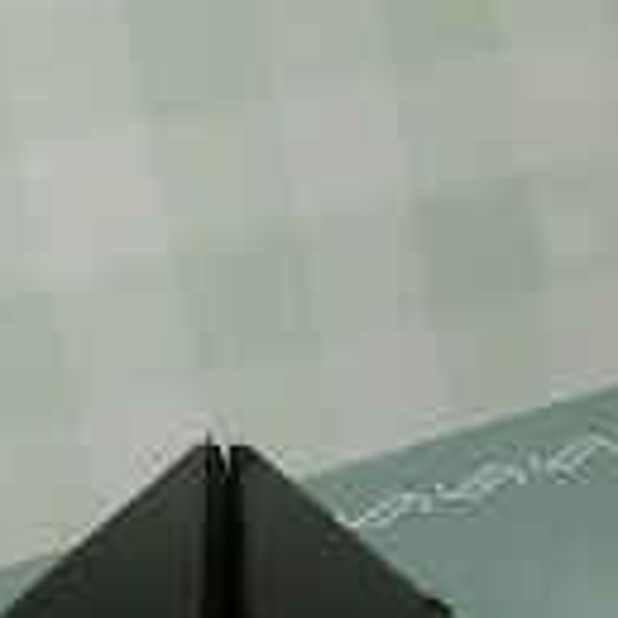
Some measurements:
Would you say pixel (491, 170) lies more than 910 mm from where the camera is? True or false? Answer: False
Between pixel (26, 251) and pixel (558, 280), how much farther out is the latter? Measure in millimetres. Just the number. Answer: 54
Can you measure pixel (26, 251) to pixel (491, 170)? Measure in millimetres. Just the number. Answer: 146
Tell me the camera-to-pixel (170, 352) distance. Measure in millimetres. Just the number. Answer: 341
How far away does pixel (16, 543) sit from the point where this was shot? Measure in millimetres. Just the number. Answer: 333
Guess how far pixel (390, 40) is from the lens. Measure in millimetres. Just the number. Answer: 351
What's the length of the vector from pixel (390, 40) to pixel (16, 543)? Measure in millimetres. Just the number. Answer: 187
